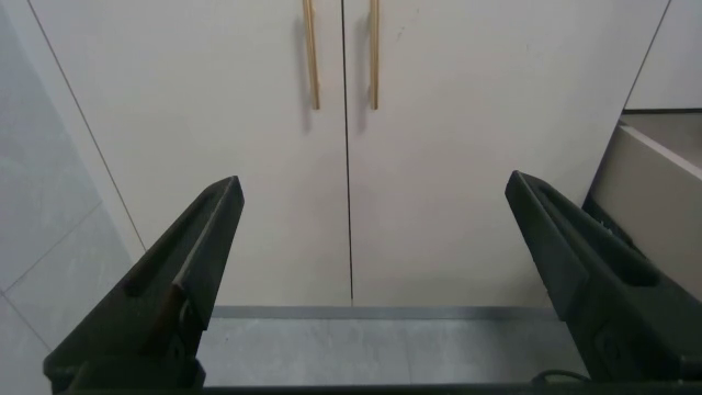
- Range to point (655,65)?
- 484 millimeters
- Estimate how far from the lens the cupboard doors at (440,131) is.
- 546 millimeters
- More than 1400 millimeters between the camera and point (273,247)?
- no
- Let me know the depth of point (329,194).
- 621 millimeters
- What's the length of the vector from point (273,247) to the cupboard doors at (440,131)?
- 382 millimeters
